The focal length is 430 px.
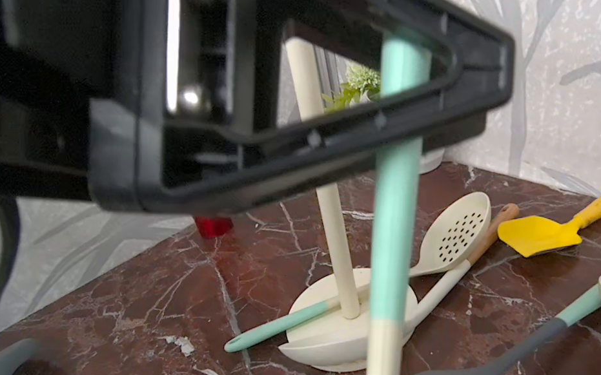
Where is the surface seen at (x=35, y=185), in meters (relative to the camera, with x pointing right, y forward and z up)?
(-0.046, 0.089, 0.000)

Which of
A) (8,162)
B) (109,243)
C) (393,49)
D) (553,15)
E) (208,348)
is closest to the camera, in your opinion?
(8,162)

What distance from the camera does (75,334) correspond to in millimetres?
544

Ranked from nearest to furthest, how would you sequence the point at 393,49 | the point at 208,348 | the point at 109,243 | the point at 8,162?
the point at 8,162
the point at 393,49
the point at 208,348
the point at 109,243

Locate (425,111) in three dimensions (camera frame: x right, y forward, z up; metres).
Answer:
(0.028, 0.095, 0.016)

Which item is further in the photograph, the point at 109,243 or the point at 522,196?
the point at 109,243

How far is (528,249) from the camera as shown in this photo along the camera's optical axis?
441mm

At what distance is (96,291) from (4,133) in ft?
1.92

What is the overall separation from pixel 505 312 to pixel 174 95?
409 mm

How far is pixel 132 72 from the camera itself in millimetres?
84

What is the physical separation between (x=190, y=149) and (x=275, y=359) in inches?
14.96

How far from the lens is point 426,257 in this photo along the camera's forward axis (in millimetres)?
486

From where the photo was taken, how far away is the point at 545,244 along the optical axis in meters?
0.45

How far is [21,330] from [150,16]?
23.87 inches

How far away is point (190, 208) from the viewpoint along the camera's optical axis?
86mm

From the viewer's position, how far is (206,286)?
56.0cm

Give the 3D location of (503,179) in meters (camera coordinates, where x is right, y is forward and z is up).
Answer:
(0.299, 0.599, 0.011)

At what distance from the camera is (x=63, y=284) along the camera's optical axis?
2.293 ft

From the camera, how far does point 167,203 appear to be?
0.273ft

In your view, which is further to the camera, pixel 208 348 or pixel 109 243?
pixel 109 243

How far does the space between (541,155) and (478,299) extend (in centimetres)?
28.4

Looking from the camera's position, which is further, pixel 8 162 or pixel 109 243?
pixel 109 243
